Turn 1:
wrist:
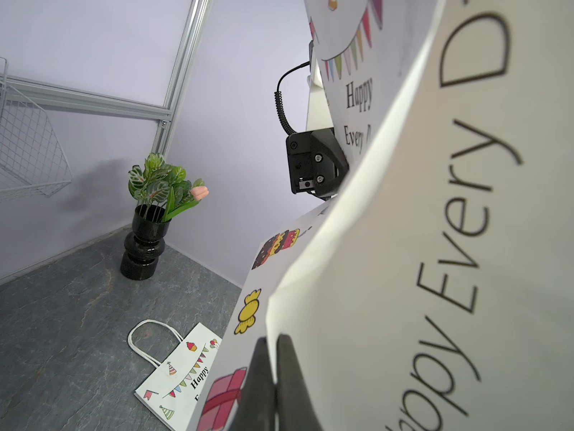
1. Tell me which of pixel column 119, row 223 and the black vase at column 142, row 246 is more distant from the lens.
pixel column 119, row 223
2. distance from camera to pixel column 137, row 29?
53.6 centimeters
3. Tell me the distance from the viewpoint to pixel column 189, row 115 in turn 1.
75.4 centimeters
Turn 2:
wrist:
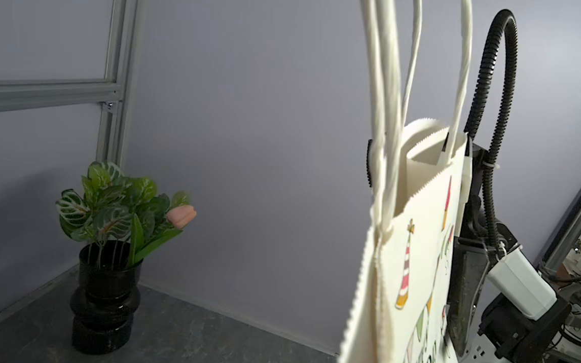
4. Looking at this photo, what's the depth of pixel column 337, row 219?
77.2 centimeters
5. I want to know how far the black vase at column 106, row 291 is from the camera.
66.1 centimeters
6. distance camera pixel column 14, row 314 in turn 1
42.6 centimeters
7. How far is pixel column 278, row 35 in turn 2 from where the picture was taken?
72.8 centimeters
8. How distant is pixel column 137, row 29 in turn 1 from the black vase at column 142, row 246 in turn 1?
49.5 centimeters
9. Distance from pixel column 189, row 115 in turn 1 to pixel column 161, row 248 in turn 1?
40.4 centimeters
